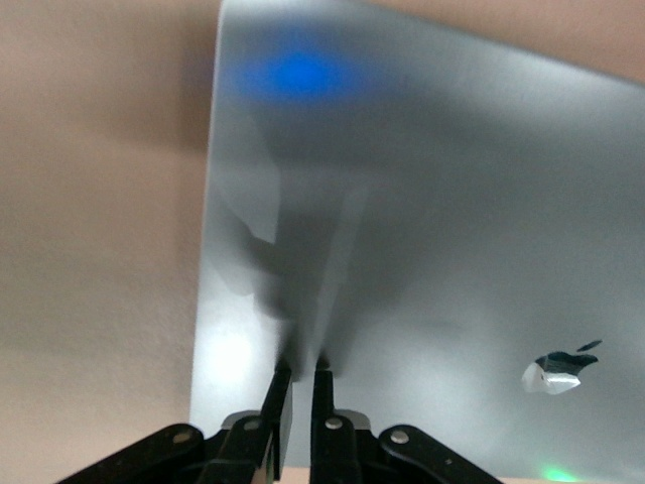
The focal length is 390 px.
<question>Find the lid and give the pixel. Don't guess: give "n/a" if it isn't shown.</question>
<answer>column 423, row 223</answer>
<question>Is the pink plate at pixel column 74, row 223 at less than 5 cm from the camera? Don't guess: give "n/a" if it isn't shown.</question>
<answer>n/a</answer>
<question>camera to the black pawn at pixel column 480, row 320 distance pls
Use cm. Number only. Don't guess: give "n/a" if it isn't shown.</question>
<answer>n/a</answer>
